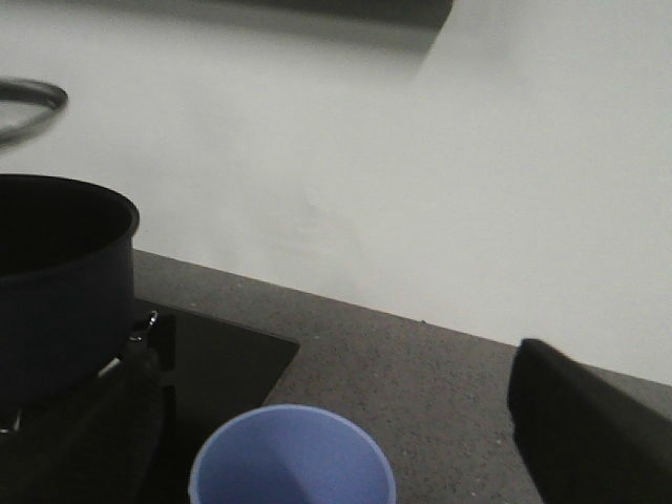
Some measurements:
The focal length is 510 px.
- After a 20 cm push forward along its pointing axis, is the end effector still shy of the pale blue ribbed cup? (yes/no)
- no
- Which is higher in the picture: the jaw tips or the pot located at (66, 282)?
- The pot located at (66, 282) is higher in the picture.
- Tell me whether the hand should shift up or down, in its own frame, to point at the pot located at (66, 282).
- Go down.
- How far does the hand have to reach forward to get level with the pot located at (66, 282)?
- Estimated 15.4 cm.
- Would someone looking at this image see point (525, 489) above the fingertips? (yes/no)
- No.
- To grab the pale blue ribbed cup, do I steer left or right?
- Left, no doubt.
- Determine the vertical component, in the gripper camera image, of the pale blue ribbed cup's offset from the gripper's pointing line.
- You need 12.0 cm down.
